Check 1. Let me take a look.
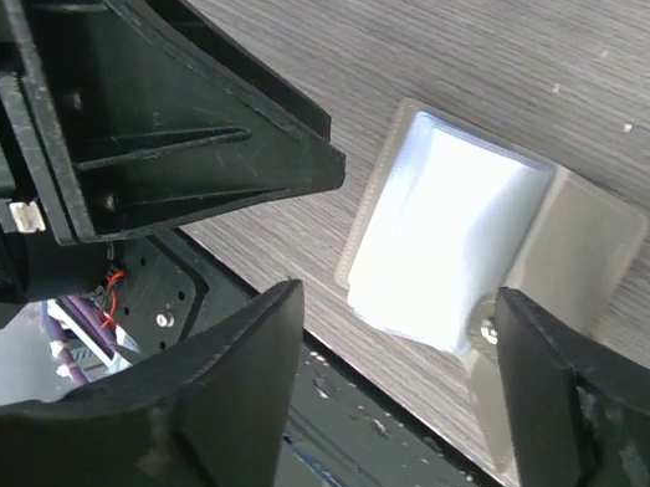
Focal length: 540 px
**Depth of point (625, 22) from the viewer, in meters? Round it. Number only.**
0.20

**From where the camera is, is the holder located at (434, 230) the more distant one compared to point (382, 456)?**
no

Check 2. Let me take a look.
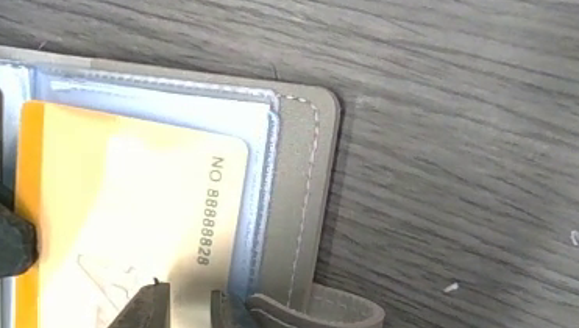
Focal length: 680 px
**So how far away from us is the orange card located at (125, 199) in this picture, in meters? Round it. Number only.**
0.15

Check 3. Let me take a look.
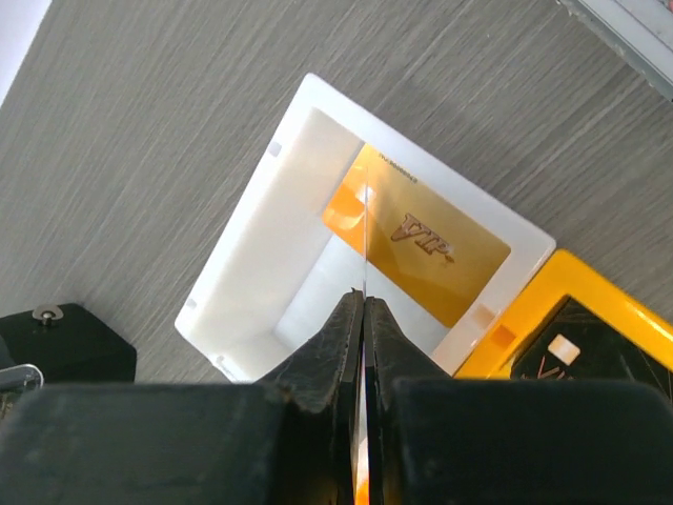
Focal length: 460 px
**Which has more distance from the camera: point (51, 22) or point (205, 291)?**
point (51, 22)

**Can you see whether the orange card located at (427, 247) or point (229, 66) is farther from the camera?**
point (229, 66)

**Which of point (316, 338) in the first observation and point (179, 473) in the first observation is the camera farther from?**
point (316, 338) in the first observation

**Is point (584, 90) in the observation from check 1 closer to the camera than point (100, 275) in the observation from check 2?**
no

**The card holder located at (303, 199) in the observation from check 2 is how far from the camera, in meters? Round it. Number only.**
0.14

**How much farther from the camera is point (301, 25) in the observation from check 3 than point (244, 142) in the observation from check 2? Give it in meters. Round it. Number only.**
0.14

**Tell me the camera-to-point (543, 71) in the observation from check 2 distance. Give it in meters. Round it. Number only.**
0.13

